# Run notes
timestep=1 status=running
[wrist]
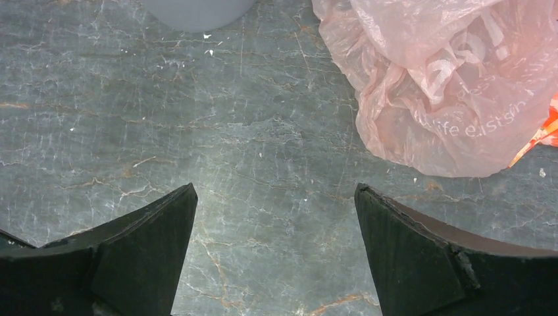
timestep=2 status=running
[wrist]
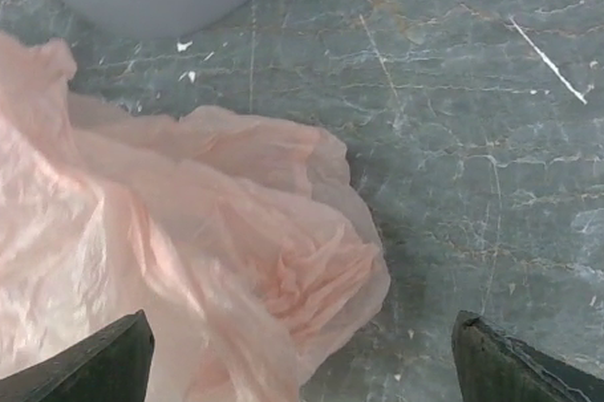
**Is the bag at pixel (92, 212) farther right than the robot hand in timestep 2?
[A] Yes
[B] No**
[B]

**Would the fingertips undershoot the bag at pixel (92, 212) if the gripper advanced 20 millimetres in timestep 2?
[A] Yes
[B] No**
[A]

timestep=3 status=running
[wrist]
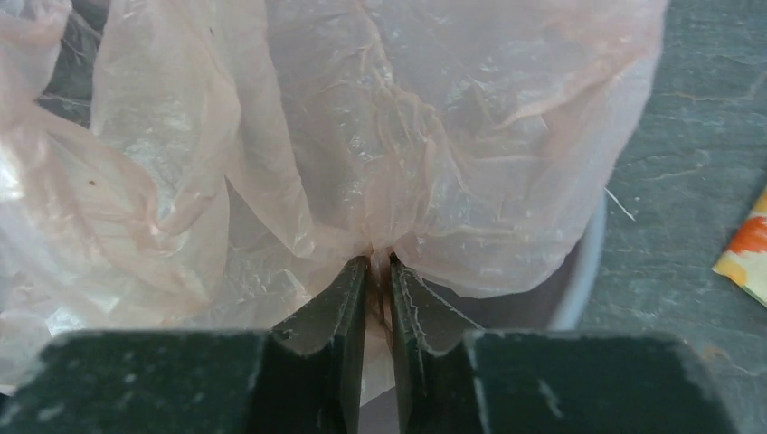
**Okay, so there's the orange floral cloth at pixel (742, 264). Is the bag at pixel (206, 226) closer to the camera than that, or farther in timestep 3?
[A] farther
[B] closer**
[B]

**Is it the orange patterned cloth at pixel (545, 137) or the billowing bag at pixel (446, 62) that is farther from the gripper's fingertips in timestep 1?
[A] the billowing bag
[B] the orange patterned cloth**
[B]

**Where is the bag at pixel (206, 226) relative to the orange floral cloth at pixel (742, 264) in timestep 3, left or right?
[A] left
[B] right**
[A]

